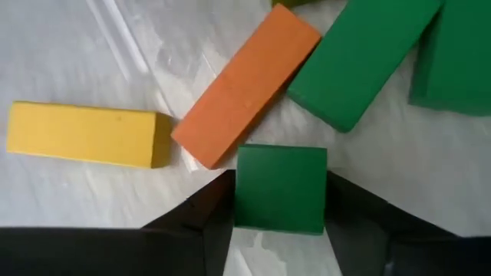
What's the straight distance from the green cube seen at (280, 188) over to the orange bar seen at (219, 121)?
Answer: 3.8 centimeters
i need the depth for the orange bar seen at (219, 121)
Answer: 10.3 centimeters
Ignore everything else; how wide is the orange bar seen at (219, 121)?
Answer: 2.4 centimeters
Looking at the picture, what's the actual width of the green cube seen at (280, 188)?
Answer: 3.0 centimeters
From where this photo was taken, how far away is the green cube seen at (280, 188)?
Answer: 8.5 centimeters
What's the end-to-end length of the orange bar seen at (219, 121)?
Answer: 7.0 centimeters
